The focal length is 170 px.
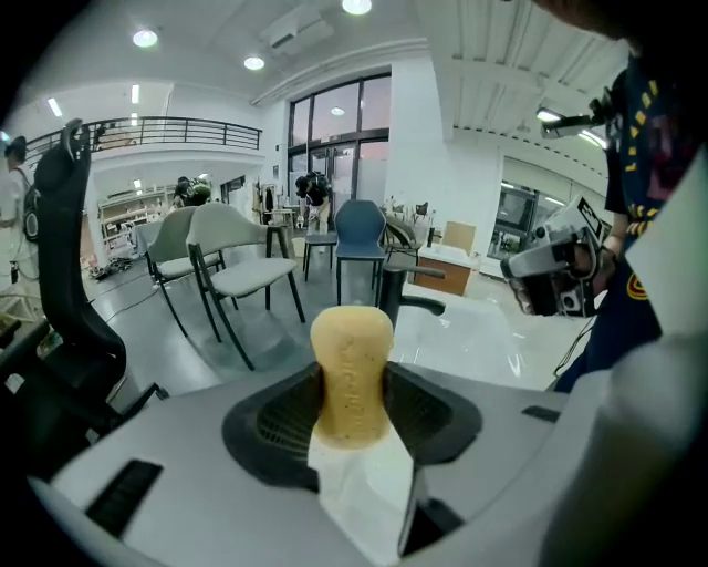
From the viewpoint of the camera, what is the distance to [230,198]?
536.7 cm

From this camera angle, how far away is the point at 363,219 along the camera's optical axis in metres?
1.396

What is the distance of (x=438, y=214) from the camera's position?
3090 millimetres

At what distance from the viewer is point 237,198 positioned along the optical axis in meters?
5.180

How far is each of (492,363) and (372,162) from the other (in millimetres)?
4523

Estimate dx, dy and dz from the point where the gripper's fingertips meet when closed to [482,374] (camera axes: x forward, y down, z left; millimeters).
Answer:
(192, 165, -296)

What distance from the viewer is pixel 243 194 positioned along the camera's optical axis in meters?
4.927

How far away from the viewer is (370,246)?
1408mm

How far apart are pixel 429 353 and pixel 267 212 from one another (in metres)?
5.756

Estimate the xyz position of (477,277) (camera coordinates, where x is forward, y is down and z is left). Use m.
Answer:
(2.807, -0.087, -2.420)

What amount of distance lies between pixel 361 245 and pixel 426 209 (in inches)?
74.18

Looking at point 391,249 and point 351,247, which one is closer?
point 351,247

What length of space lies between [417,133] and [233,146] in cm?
519.3

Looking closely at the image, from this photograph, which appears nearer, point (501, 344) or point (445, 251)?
point (501, 344)

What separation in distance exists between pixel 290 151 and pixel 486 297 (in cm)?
630.3

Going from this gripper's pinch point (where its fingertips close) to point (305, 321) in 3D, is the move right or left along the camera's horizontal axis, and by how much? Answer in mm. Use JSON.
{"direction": "left", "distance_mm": 335}

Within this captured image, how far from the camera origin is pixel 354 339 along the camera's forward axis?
86mm

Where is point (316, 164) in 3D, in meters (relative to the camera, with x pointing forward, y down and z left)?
(4.201, -3.409, 1.040)

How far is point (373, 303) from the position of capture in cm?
138.4

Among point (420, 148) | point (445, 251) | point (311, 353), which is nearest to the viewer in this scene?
point (311, 353)

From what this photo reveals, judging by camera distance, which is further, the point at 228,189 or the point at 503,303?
the point at 228,189

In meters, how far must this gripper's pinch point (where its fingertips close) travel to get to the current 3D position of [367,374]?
0.022

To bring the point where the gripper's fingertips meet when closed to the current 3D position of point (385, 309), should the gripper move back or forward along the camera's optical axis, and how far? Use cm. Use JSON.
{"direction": "forward", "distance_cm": 18.6}

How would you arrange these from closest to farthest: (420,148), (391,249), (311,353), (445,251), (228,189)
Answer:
(311,353), (445,251), (391,249), (420,148), (228,189)

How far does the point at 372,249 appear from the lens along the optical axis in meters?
1.348

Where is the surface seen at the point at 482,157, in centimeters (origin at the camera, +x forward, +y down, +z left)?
(227.4, -239.3, -250.3)

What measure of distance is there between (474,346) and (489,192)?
3.660 m
